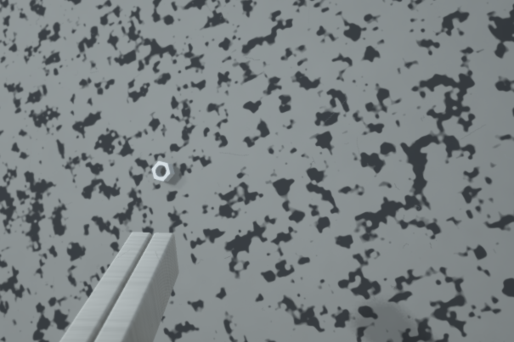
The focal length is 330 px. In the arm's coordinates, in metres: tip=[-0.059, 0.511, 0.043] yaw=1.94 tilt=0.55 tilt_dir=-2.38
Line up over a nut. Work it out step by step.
Nut: at (158, 169)
Spot straight below the gripper: (235, 228)
Error right in the picture ≈ -0.059 m
Error up in the picture ≈ 0.040 m
Picture right, in the arm's axes = (cos(yaw), sin(yaw)) = (cos(1.94), sin(1.94)) = (-0.361, 0.933)
Picture up, in the arm's axes = (-sin(yaw), cos(yaw)) = (-0.933, -0.361)
Move = error right × picture right + error up × picture up = -0.059 × (-0.361, 0.933) + 0.040 × (-0.933, -0.361) = (-0.016, -0.069) m
Goal = tip + move = (-0.059, 0.511) + (-0.016, -0.069) = (-0.075, 0.442) m
Distance to move = √((-0.016)² + (-0.069)²) = 0.071 m
Lined up before the move (within 0.02 m)? 0.071 ≥ 0.02, so no
